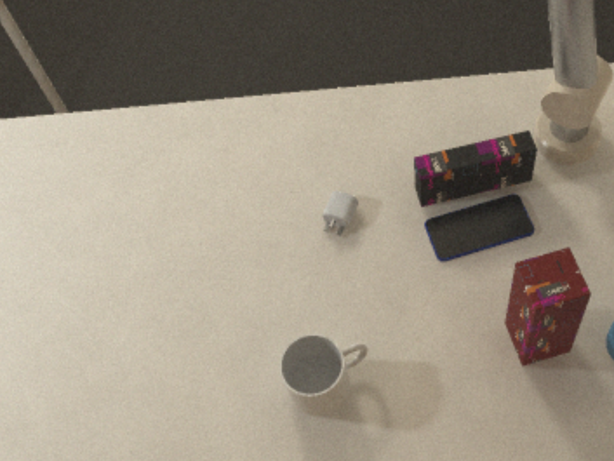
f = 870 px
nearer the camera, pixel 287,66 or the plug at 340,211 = The plug at 340,211
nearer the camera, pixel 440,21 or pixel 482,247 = Pixel 482,247
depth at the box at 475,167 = 1.3 metres
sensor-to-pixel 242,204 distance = 1.4 metres
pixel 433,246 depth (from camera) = 1.3 metres
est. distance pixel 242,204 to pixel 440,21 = 1.2 metres
